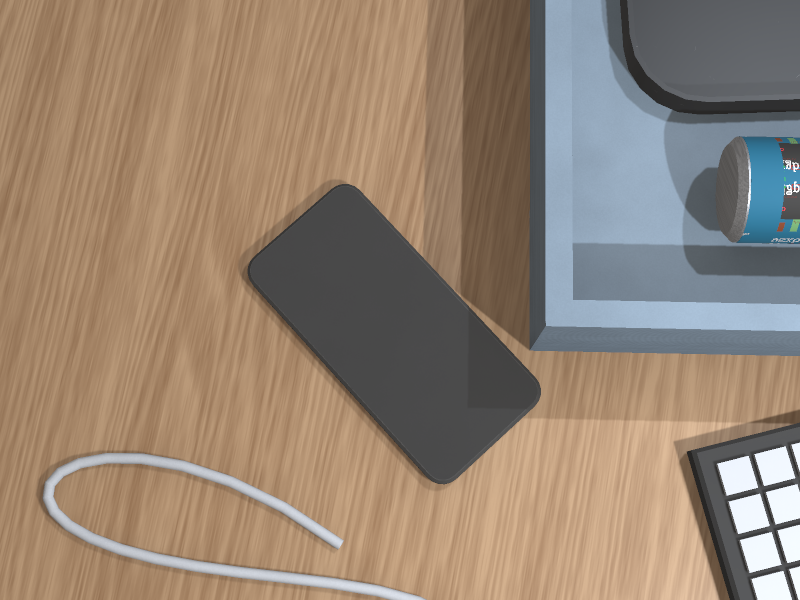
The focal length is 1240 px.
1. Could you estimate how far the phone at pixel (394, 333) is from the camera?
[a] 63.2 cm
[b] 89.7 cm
[a] 63.2 cm
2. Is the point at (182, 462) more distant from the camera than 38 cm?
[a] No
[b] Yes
[b] Yes
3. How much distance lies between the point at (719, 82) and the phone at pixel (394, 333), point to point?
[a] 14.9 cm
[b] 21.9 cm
[b] 21.9 cm
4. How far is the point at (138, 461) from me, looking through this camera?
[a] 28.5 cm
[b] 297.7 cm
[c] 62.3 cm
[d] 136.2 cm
[c] 62.3 cm
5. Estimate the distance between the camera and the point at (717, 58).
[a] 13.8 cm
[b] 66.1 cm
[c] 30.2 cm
[b] 66.1 cm
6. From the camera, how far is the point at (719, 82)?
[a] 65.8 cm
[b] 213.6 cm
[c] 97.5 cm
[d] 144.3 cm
[a] 65.8 cm
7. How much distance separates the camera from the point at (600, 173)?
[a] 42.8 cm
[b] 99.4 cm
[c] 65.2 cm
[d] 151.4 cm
[c] 65.2 cm
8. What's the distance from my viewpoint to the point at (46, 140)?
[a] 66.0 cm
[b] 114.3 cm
[a] 66.0 cm
